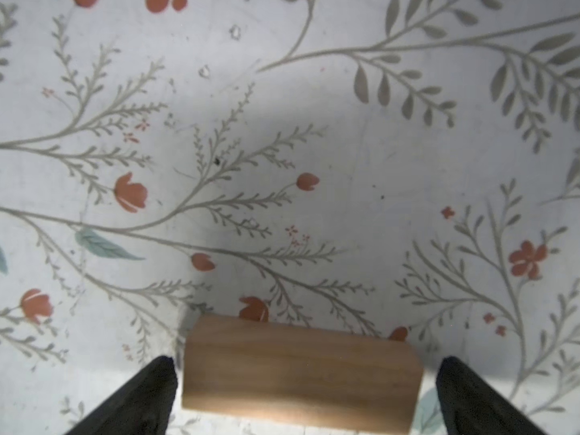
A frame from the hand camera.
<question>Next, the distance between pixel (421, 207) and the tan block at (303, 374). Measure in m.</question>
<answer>About 0.063 m</answer>
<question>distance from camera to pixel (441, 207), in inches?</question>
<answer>About 3.4 in</answer>
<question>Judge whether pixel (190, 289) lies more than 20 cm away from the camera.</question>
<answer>No</answer>
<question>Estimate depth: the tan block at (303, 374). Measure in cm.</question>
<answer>About 8.4 cm</answer>
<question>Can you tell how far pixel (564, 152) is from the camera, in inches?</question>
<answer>About 3.2 in</answer>
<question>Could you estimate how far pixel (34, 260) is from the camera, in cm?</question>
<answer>About 10.0 cm</answer>
